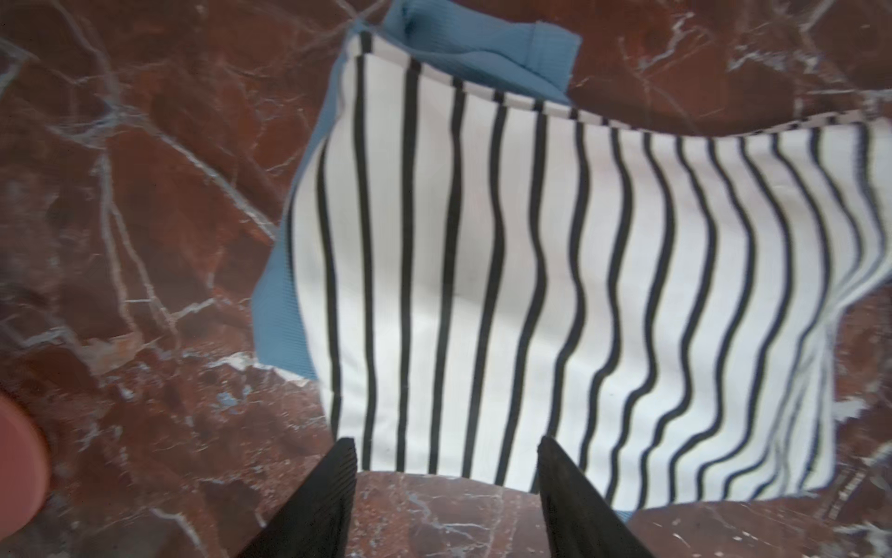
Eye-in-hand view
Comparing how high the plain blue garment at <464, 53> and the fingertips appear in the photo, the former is higher.
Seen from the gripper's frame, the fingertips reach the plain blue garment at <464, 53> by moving 0.9 centimeters right, 10.9 centimeters up and 10.6 centimeters forward.
